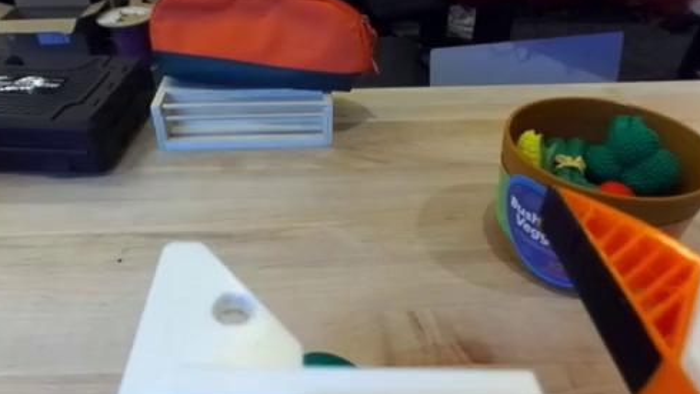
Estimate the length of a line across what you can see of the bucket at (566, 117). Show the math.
Physical size: about 15.0 cm
Edges: (499, 219), (690, 129)
Size in pixels = sqrt((690 - 499)^2 + (219 - 129)^2) = 211 px
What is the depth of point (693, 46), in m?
2.461
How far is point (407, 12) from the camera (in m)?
2.342
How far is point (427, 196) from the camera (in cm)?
48.0
